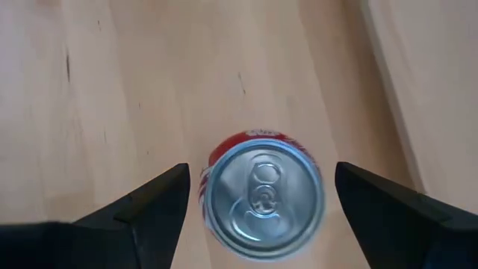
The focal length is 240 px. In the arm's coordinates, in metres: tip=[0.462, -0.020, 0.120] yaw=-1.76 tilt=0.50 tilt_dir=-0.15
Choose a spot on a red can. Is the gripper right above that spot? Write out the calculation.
Red can: pixel (261, 196)
Going straight down, the gripper lands at: (260, 175)
Gap right in the picture ≈ 0.001 m
Gap up in the picture ≈ -0.009 m
Picture right, in the arm's axes = (cos(yaw), sin(yaw)) = (cos(-1.76), sin(-1.76)) = (-0.188, -0.982)
Picture up, in the arm's axes = (-sin(yaw), cos(yaw)) = (0.982, -0.188)
Move = gap right · picture right + gap up · picture up = 0.001 · (-0.188, -0.982) + (-0.009) · (0.982, -0.188) = (-0.009, 0.001) m
Goal = tip + move = (0.462, -0.020) + (-0.009, 0.001) = (0.453, -0.019) m
Length of the move = √((-0.009)² + 0.001²) = 0.009 m
Lined up (within 0.02 m)? 0.009 < 0.02, so yes
